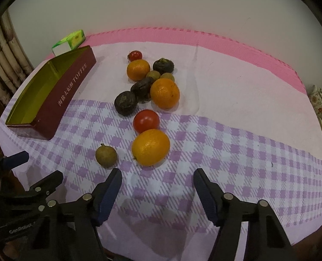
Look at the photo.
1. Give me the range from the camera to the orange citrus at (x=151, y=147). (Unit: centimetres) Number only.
13
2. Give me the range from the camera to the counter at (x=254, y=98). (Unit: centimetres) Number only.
20
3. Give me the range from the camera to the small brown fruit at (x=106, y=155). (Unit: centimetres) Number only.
13
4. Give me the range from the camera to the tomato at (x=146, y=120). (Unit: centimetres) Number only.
15
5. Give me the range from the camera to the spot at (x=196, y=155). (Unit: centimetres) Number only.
15
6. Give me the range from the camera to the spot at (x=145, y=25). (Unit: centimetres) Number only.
39
